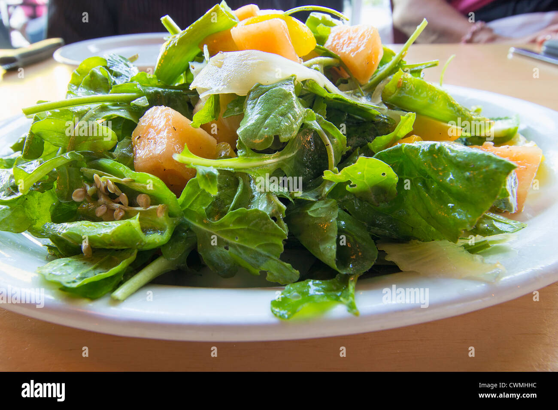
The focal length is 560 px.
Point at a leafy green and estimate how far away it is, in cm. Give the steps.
Pixel: (432, 192)
Edges: (350, 213), (514, 167)
Apparent size = sqrt((514 - 350)^2 + (213 - 167)^2) = 170 px
Physical size: about 6.3 cm
Distance from the camera = focal length * physical size / apparent size = 560 * 6.3 / 170 = 20.8 cm
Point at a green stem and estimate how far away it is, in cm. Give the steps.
Pixel: (81, 102)
Edges: (22, 110), (142, 94)
Apparent size = sqrt((142 - 22)^2 + (110 - 94)^2) = 121 px
Physical size: about 5.4 cm
Distance from the camera = focal length * physical size / apparent size = 560 * 5.4 / 121 = 25.0 cm
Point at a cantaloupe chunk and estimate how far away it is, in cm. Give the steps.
Pixel: (166, 143)
Edges: (141, 118), (195, 173)
Apparent size = sqrt((195 - 141)^2 + (173 - 118)^2) = 77 px
Physical size: about 3.2 cm
Distance from the camera = focal length * physical size / apparent size = 560 * 3.2 / 77 = 23.3 cm
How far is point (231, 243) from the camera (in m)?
0.208
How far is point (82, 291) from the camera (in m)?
0.186
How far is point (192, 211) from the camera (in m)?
0.215
